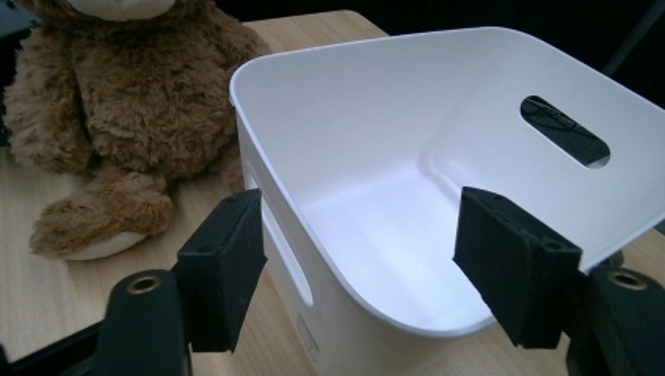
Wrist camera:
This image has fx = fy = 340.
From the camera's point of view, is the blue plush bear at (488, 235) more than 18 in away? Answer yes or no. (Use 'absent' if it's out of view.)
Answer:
absent
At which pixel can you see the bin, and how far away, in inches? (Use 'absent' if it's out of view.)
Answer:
(353, 101), 11.1 in
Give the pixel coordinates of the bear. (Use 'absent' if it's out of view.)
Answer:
(118, 118)
